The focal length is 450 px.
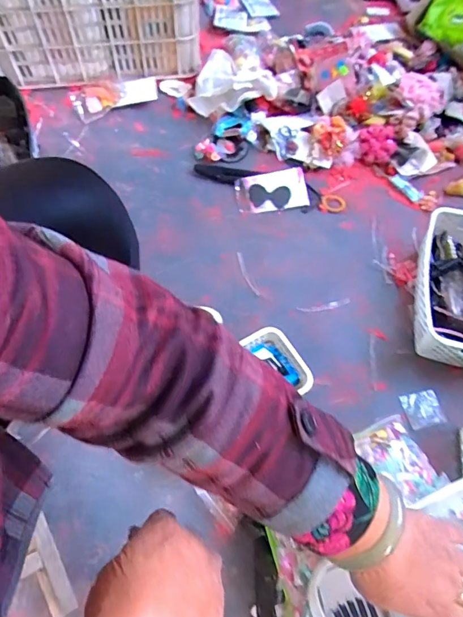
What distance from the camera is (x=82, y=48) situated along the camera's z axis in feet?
3.312

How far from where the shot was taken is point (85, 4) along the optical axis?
0.916 meters

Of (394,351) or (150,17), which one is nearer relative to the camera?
(394,351)

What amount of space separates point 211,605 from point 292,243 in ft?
2.373

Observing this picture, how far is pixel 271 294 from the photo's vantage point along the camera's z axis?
0.869 meters

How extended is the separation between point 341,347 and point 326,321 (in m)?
0.057

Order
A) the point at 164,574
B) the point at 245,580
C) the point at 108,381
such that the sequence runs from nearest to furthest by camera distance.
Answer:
the point at 108,381
the point at 164,574
the point at 245,580

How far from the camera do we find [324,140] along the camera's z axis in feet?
3.164

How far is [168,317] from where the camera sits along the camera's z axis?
0.821 ft

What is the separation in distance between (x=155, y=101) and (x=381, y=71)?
0.534 metres

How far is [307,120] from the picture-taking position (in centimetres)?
103.7

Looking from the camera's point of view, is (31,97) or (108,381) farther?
(31,97)

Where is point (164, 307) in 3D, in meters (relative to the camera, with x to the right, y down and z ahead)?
(-0.038, 0.000, 0.251)

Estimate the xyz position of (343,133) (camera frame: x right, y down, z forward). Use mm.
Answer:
(244, -382, 971)

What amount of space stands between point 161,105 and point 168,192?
0.250 meters

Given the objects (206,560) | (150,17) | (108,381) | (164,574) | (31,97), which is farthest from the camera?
(31,97)

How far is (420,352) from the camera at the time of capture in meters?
0.785

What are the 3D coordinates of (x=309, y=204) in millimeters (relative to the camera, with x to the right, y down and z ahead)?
(167, -224, 955)

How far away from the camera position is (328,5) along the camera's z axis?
4.175ft

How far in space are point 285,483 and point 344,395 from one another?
52.5 cm

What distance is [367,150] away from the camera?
3.236ft

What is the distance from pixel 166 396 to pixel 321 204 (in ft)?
2.566

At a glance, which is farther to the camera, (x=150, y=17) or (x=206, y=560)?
(x=150, y=17)
